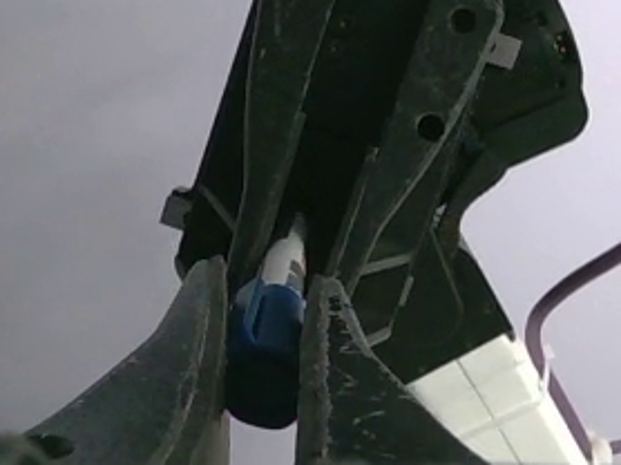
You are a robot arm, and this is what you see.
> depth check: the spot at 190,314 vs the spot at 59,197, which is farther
the spot at 59,197
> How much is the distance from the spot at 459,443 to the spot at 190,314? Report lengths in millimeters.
46 millimeters
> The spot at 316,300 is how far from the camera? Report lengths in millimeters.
123 millimeters
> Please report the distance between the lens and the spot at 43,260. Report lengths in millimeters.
733 millimeters
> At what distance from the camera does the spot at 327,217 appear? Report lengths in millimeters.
258 millimeters
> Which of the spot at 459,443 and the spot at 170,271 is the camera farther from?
the spot at 170,271
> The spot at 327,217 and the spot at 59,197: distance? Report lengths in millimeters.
510 millimeters
